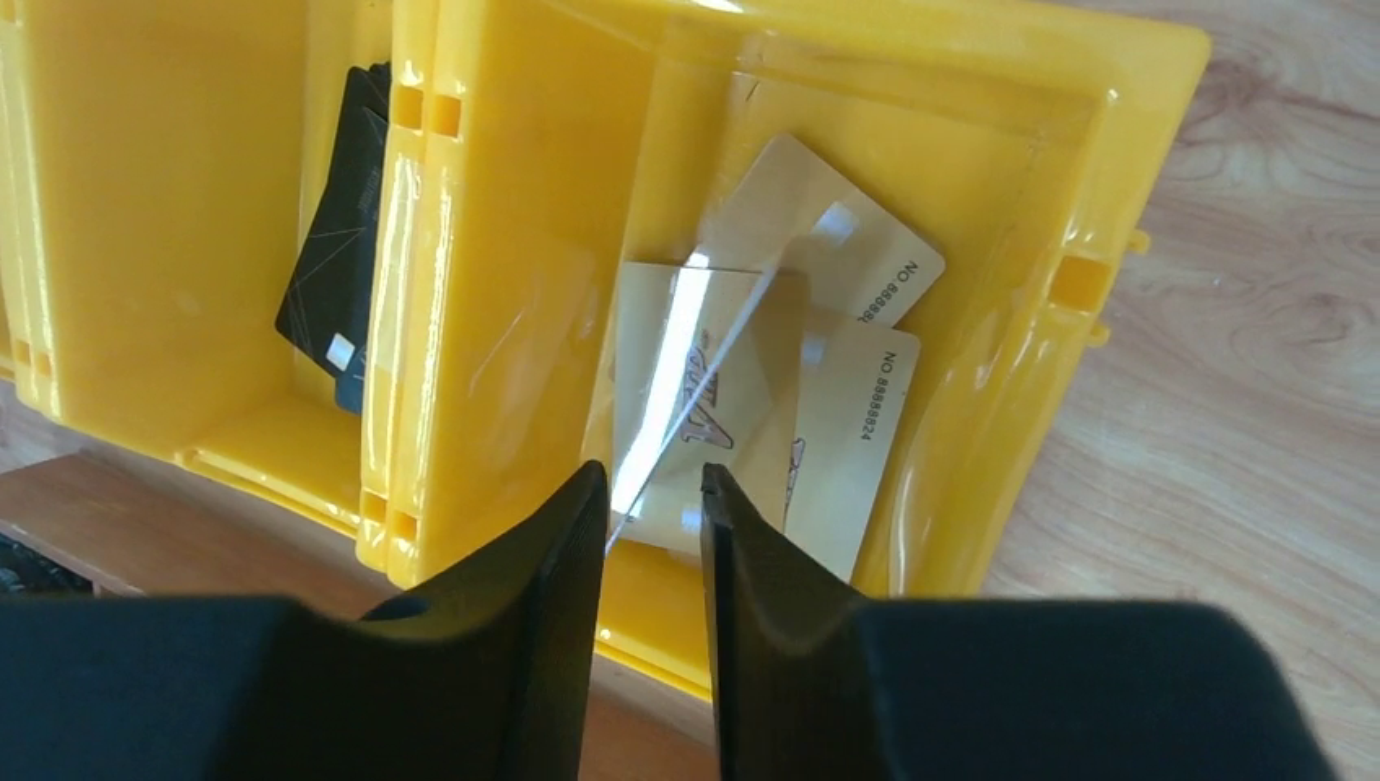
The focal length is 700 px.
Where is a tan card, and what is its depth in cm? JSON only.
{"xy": [860, 357], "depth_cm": 18.3}
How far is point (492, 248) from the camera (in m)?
0.14
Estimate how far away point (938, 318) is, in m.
0.18
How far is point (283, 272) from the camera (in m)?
0.24
